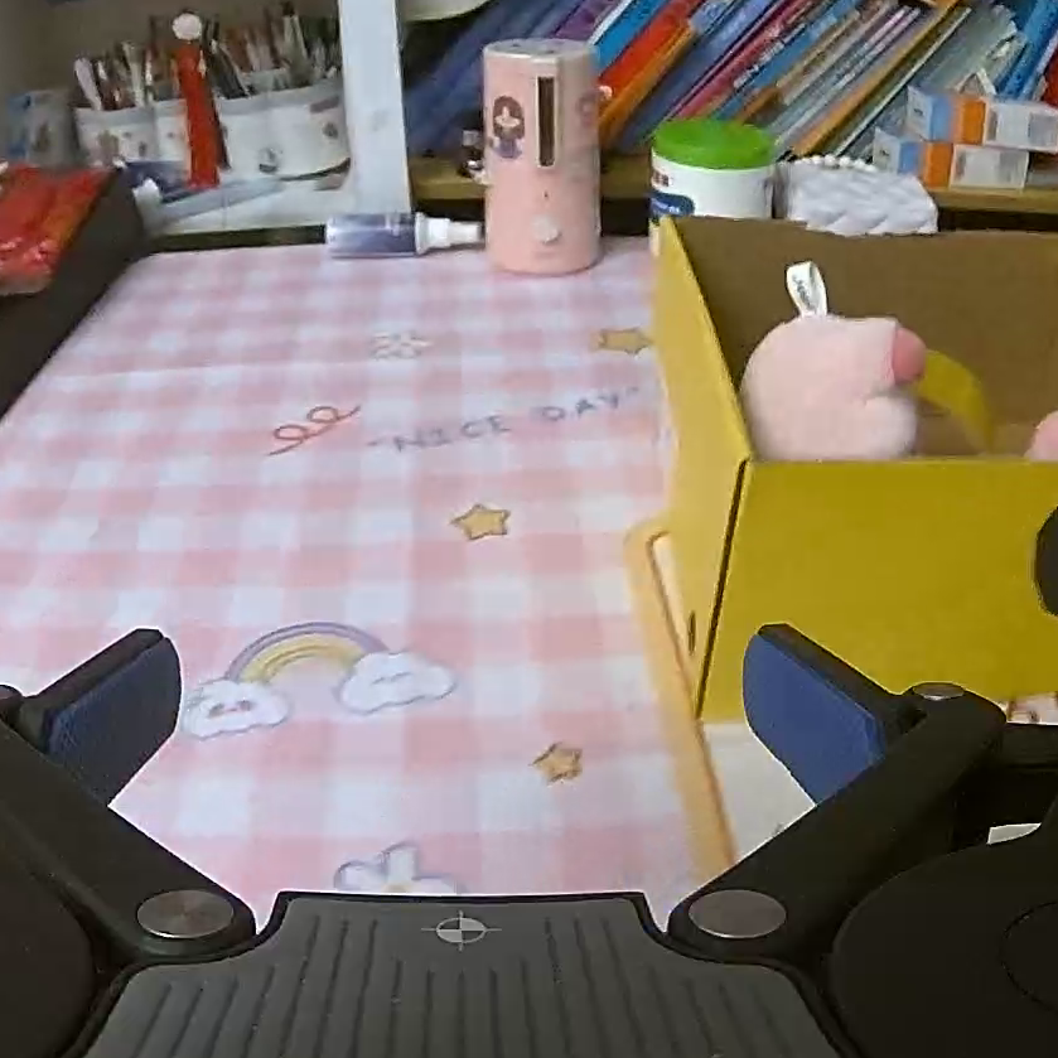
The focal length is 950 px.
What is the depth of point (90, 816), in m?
0.071
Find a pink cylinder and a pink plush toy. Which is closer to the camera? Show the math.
Pink cylinder: pixel (541, 101), depth ≈ 61.1 cm
Pink plush toy: pixel (829, 380), depth ≈ 31.3 cm
Comparison: 31.3 < 61.1
Closer: pink plush toy
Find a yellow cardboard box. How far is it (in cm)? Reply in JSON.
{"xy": [906, 568], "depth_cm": 28.3}
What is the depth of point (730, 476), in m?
0.279
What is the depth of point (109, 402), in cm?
54.6
